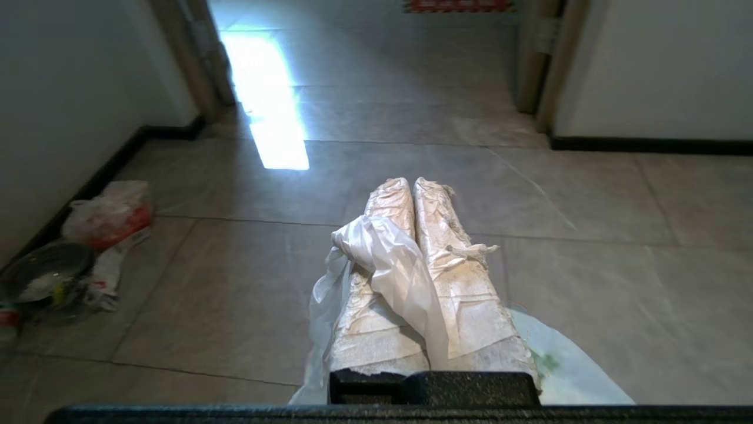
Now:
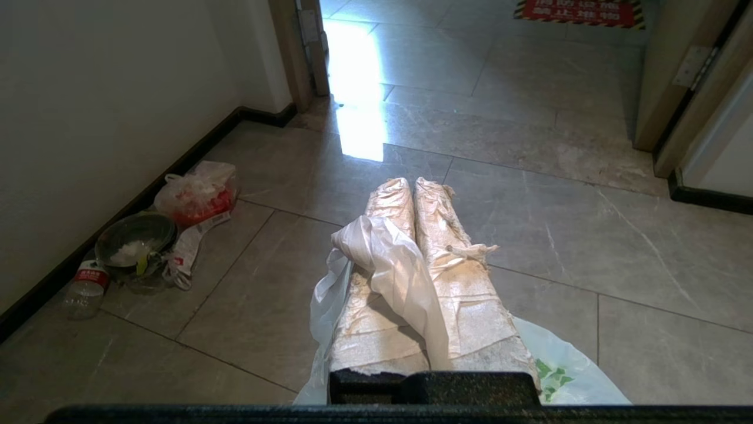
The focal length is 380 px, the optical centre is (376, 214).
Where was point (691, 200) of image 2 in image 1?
[566, 147]
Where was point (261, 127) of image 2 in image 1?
[170, 143]
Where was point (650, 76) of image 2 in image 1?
[521, 49]
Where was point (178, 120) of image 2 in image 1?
[76, 146]
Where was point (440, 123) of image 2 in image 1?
[347, 115]
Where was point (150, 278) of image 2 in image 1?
[70, 307]
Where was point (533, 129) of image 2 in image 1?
[431, 108]
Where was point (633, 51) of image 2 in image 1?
[508, 31]
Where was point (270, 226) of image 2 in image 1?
[194, 234]
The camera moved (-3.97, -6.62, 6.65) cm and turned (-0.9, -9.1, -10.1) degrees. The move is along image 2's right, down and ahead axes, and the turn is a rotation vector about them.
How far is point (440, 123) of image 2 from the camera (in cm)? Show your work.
Match in image 1: (347, 115)
Lens distortion: small
Without the rotation = (347, 115) rotated by (0.9, 9.1, 10.1) degrees = (426, 110)
Disparity in x = 426 - 440 = -14 px
Pixels from centre = 426 - 376 = 50 px
Depth = (focal length × move right - pixels from centre × move ahead) / disparity = (380 × (-3.97) - 50 × 6.65) / (-14) = (-1508.6 - 332.5) / (-14) = -1841.1 / (-14) = 131.5 cm
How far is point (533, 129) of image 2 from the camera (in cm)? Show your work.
Match in image 1: (431, 108)
Lens distortion: small
Without the rotation = (431, 108) rotated by (0.9, 9.1, 10.1) degrees = (514, 114)
Disparity in x = 514 - 533 = -19 px
Pixels from centre = 514 - 376 = 138 px
Depth = (focal length × move right - pixels from centre × move ahead) / disparity = (380 × (-3.97) - 138 × 6.65) / (-19) = (-1508.6 - 917.7) / (-19) = -2426.3 / (-19) = 127.7 cm
